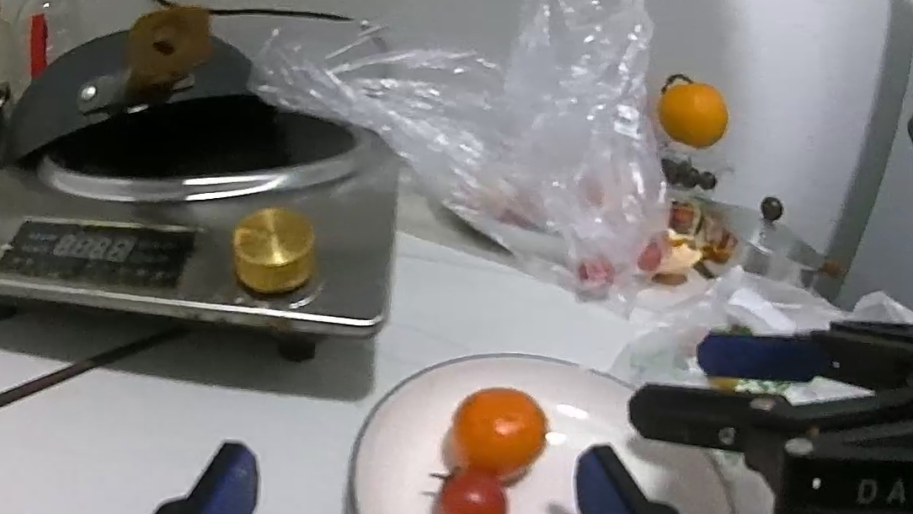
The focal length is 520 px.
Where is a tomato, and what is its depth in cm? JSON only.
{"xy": [473, 503], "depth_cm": 19.4}
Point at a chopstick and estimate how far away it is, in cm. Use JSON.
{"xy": [47, 381], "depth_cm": 24.4}
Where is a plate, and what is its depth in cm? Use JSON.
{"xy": [398, 450], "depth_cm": 22.5}
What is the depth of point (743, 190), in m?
0.744
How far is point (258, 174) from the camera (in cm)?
30.4
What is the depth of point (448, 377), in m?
0.261
